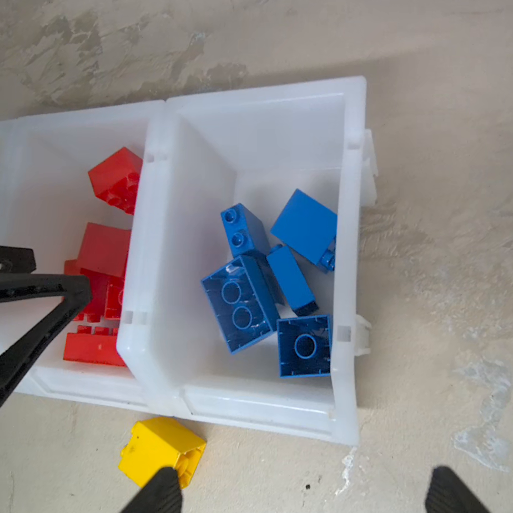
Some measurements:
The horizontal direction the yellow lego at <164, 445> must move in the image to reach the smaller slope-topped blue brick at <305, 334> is right.
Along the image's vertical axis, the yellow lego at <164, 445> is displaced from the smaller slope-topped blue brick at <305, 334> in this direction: down.
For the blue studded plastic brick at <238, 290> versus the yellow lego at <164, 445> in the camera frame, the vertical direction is up.
